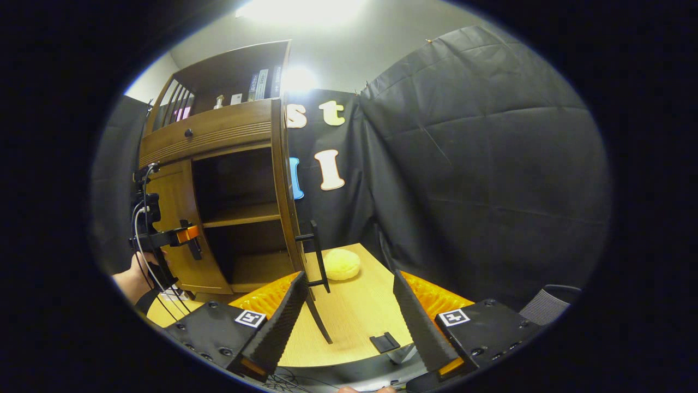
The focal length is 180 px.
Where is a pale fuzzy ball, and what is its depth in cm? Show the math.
Position in the image: (342, 262)
Opposite edges: (324, 264), (360, 264)
Size in the image = 360 - 324 = 36 px
Actual size ≈ 14.3 cm
Depth = focal length × actual size / size in the image = 180 × 14.3 / 36 = 71.5 cm
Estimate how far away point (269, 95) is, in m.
0.50
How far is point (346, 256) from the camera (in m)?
0.69
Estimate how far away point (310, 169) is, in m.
1.18
